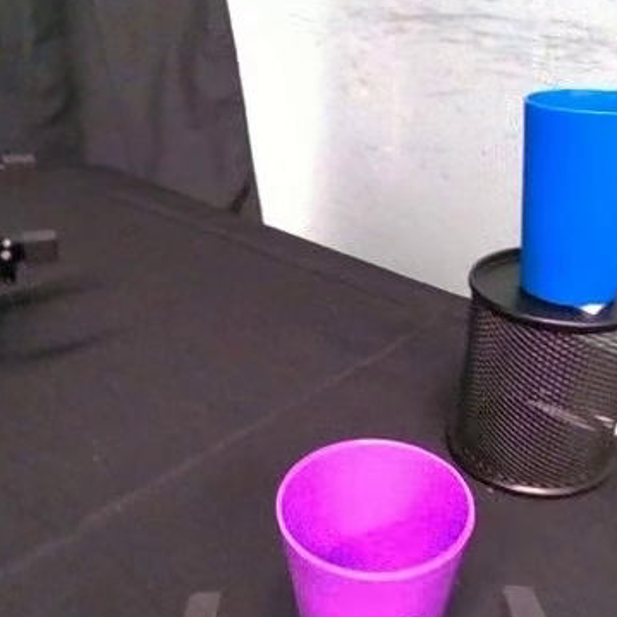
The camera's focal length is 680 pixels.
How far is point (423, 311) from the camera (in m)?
0.50
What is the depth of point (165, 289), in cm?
54.4
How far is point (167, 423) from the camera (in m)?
0.39
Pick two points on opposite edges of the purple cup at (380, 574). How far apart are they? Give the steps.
Physical span ≈ 5.2 cm
Endpoints: (286, 543), (447, 597)
Span in the image = sqrt((447 - 286)^2 + (597 - 543)^2) = 170 px
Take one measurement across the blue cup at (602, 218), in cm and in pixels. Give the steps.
Physical span ≈ 9.4 cm
Endpoints: (599, 304), (607, 91)
Span in the image = sqrt((607 - 599)^2 + (304 - 91)^2) = 213 px
